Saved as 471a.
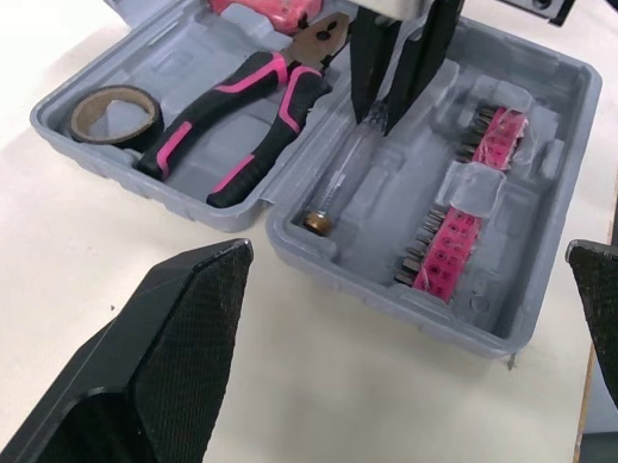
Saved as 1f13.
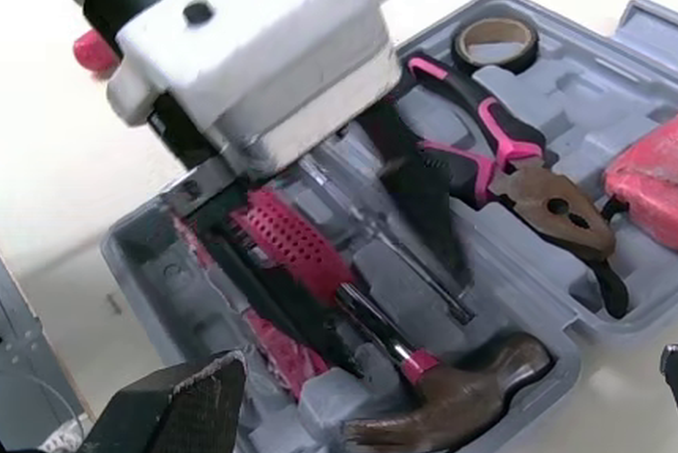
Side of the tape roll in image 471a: left.
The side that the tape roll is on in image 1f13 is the right.
